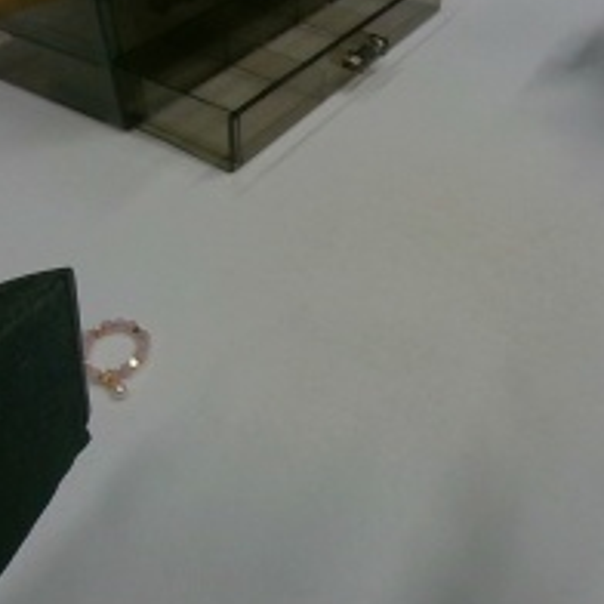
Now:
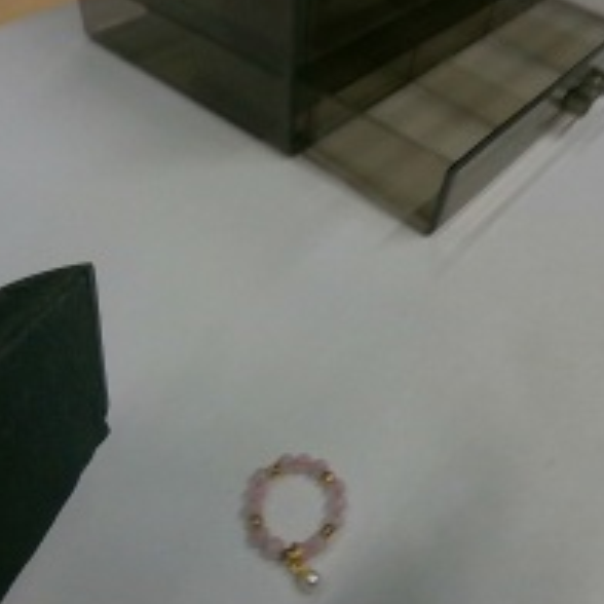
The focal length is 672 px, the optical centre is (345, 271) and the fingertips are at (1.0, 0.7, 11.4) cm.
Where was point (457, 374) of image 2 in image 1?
[243, 260]
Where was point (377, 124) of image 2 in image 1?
[196, 98]
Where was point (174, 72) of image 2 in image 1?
[35, 81]
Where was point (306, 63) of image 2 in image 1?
[120, 54]
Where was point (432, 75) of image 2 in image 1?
[250, 58]
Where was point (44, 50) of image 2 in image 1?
out of view
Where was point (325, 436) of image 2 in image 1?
[140, 307]
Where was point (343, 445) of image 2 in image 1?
[152, 312]
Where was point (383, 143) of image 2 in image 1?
[201, 111]
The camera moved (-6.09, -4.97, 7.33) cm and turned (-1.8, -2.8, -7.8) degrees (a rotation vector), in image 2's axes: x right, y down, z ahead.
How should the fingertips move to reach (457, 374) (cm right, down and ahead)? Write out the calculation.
In image 1: (243, 260)
Lens distortion: small
Corrected for the turn = (243, 260) rotated by (1.8, 2.8, 7.8) degrees = (280, 228)
Parallax in x = 280 - 457 = -177 px
Pixels from centre = 280 - 345 = -65 px
Depth = (focal length · move right - pixels from centre · move ahead) / parallax = (672 · (-6.09) - (-65) · 7.33) / (-177) = (-4092.48 - (-476.45)) / (-177) = -3616.03 / (-177) = 20.4 cm
Right of the camera = (x - centre x) · depth / focal length = (457 - 345) · 20.4 / 672 = 3.4 cm
Down from the camera = (y - centre y) · depth / focal length = (374 - 271) · 20.4 / 672 = 3.1 cm
Offset = (right, down, depth) - fingertips = (3.4, 3.1, 20.4) - (1.0, 0.7, 11.4) = (2.4, 2.4, 9.0) cm
Would the fingertips close on that exact spot? no
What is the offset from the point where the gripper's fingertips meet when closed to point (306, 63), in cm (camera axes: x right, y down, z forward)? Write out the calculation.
In image 1: (120, 54)
Lens distortion: small
Corrected for the turn = (120, 54) rotated by (1.8, 2.8, 7.8) degrees = (186, 7)
Parallax in x = 186 - 306 = -120 px
Pixels from centre = 186 - 345 = -159 px
Depth = (focal length · move right - pixels from centre · move ahead) / parallax = (672 · (-6.09) - (-159) · 7.33) / (-120) = (-4092.48 - (-1165.47)) / (-120) = -2927.01 / (-120) = 24.4 cm
Right of the camera = (x - centre x) · depth / focal length = (306 - 345) · 24.4 / 672 = -1.4 cm
Down from the camera = (y - centre y) · depth / focal length = (63 - 271) · 24.4 / 672 = -7.6 cm
Offset = (right, down, depth) - fingertips = (-1.4, -7.6, 24.4) - (1.0, 0.7, 11.4) = (-2.4, -8.3, 13.0) cm
Would the fingertips close on that exact spot? no
